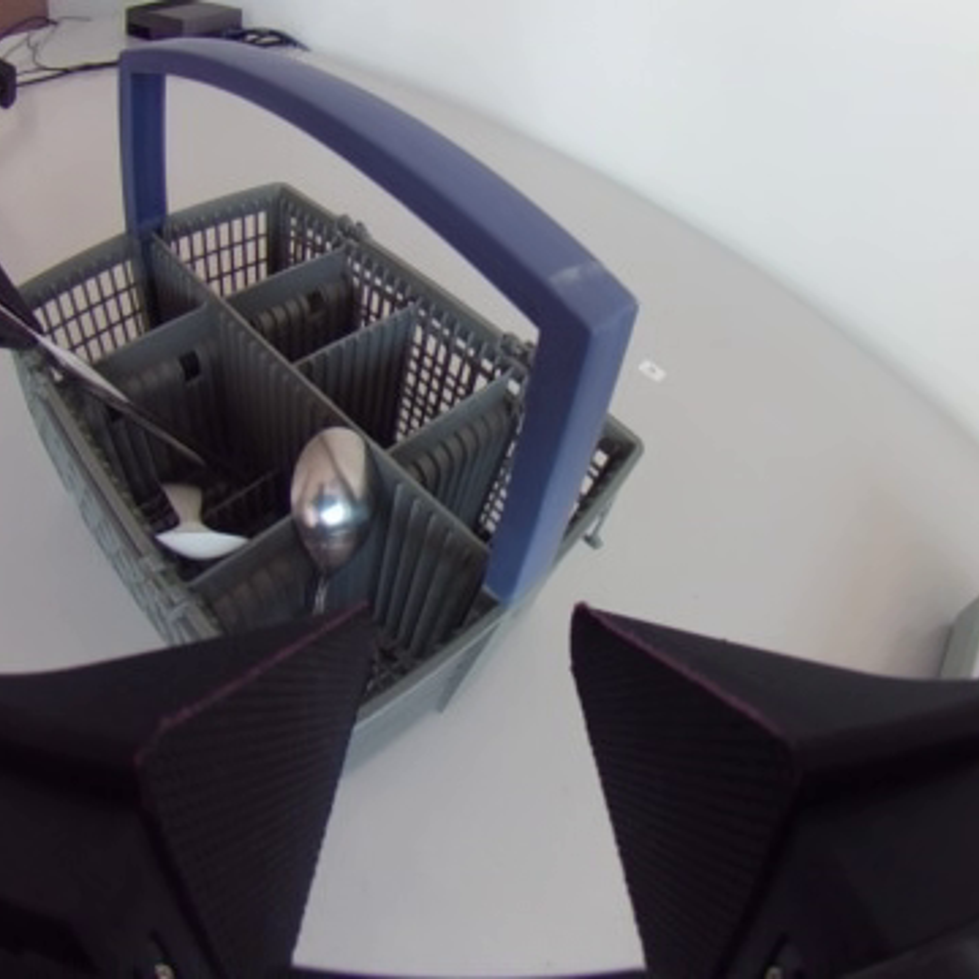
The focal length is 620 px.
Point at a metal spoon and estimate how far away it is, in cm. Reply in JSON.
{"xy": [330, 477], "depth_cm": 17.5}
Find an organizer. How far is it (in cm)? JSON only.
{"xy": [384, 352], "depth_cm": 24.4}
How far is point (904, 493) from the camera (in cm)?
41.9
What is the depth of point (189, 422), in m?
0.245
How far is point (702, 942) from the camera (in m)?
0.062
